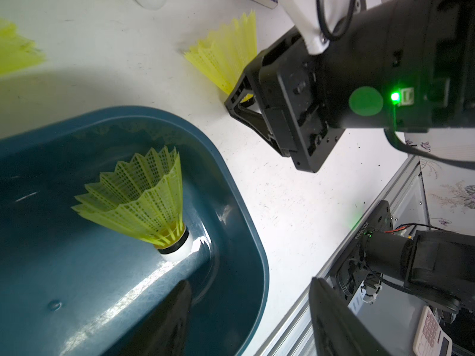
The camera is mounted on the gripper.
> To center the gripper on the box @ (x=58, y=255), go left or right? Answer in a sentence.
From the hand's current position, the box @ (x=58, y=255) is to the left.
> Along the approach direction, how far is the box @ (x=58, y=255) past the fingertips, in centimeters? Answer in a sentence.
Counting only the direction the gripper points, the box @ (x=58, y=255) is ahead of the jaw tips by 3.2 centimeters.
